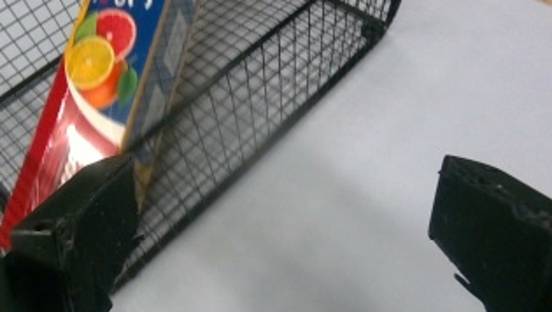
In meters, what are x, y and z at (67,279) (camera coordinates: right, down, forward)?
(-0.035, 0.021, 0.062)

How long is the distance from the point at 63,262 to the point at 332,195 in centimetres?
21.1

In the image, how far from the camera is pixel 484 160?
27.1 cm

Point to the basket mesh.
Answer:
[270, 99]

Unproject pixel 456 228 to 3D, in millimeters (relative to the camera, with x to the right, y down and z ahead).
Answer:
(40, 16, 87)

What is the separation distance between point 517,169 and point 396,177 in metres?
0.081

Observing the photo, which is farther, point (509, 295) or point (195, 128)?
point (195, 128)

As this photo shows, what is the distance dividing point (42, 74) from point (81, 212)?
0.312 meters

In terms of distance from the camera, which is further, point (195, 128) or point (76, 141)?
point (195, 128)

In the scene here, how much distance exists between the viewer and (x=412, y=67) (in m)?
0.316

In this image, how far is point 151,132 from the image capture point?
0.167m

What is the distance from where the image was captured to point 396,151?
0.276 meters

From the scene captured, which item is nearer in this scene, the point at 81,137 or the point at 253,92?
the point at 81,137

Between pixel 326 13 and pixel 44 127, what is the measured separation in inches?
10.06

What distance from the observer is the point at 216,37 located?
0.334m

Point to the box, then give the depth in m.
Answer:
(113, 62), 0.203 m

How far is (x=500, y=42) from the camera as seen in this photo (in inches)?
12.91

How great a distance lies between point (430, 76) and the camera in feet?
1.020

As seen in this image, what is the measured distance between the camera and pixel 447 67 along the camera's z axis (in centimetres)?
31.6
